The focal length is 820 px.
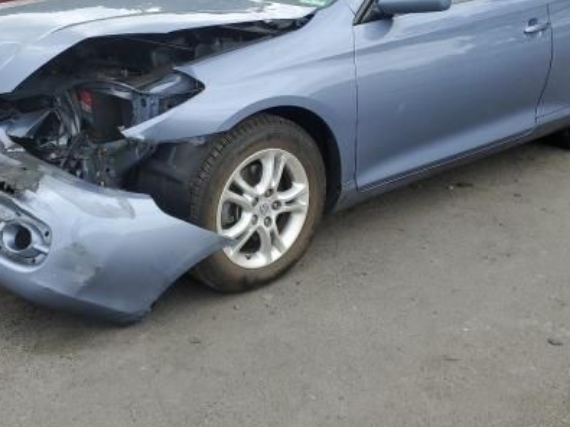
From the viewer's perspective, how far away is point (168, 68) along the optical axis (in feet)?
10.9

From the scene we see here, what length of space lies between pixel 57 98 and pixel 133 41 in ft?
1.29

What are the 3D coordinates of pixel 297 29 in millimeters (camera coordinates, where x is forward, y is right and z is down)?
(3503, 56, -788)

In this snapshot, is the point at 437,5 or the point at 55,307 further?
the point at 437,5

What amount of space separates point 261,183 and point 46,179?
890 mm

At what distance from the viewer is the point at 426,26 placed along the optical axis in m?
3.88

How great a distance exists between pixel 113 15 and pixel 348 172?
123cm

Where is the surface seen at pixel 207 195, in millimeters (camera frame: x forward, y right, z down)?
(3172, -301, -70)

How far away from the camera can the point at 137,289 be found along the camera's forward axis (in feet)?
9.83

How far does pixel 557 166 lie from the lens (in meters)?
5.15

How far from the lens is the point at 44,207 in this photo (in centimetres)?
289

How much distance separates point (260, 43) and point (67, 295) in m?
1.30

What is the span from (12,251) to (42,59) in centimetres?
71

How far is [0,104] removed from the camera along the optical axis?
3424mm

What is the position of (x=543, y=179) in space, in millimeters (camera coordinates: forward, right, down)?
(4915, 1514, -202)

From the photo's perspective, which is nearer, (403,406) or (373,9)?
(403,406)

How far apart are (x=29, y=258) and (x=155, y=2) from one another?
1.40 meters

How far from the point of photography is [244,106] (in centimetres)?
320

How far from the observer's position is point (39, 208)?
2.89m

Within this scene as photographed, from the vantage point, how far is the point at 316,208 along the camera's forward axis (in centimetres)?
363

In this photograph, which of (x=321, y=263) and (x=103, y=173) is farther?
(x=321, y=263)
